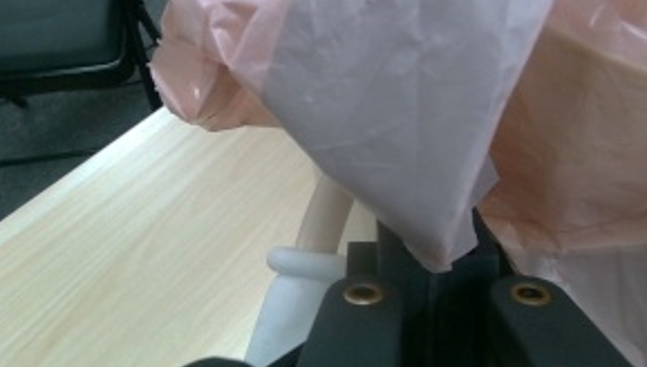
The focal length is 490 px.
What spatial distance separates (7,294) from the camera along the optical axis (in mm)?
365

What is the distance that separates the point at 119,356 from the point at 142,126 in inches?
8.32

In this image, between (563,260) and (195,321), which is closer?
(563,260)

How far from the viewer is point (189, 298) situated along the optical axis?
361mm

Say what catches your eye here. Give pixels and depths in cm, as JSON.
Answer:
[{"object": "bag", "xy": [424, 119], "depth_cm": 7.0}]

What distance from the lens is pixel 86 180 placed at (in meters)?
0.42

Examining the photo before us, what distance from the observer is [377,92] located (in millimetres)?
72

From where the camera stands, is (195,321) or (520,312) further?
(195,321)

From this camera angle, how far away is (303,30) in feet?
0.24

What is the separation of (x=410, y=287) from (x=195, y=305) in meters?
0.30

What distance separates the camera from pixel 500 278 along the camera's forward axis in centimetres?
8.2

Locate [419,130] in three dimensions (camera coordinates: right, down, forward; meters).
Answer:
(0.014, -0.008, 0.071)

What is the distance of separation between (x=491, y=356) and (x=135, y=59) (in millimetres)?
966

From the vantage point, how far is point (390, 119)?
7.2 cm

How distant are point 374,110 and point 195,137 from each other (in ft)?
1.31

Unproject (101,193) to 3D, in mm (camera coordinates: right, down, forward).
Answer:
(-180, 8, 416)

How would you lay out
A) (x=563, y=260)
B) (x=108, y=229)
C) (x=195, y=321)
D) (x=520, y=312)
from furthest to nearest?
1. (x=108, y=229)
2. (x=195, y=321)
3. (x=563, y=260)
4. (x=520, y=312)

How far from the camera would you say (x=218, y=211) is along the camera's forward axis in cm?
40.5
